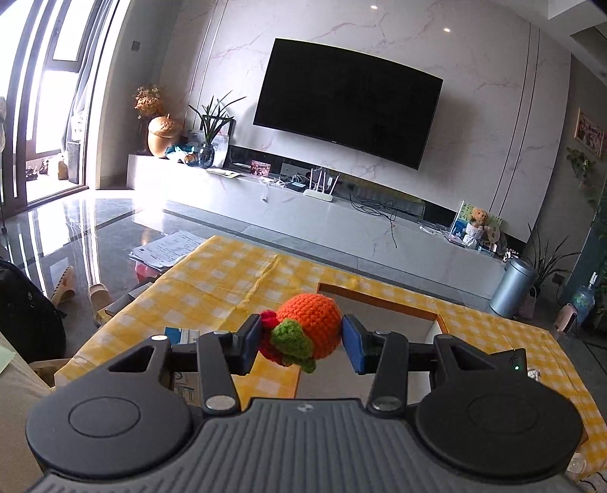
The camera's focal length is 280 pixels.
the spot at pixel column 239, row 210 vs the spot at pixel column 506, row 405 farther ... The spot at pixel column 239, row 210
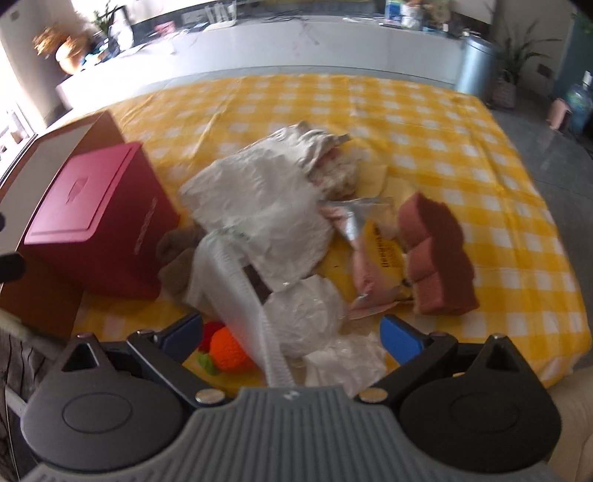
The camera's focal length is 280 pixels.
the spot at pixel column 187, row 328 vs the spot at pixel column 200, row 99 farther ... The spot at pixel column 200, row 99
